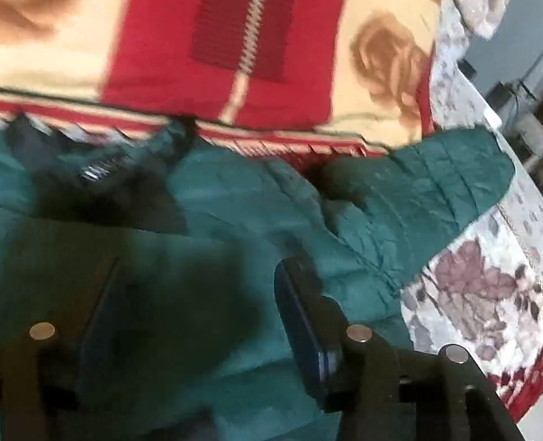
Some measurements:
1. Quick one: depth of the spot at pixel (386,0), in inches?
16.5 inches.
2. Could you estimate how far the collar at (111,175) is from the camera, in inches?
10.3 inches.
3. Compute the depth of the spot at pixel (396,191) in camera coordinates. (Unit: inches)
15.1 inches.
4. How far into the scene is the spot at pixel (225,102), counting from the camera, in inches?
13.8 inches.
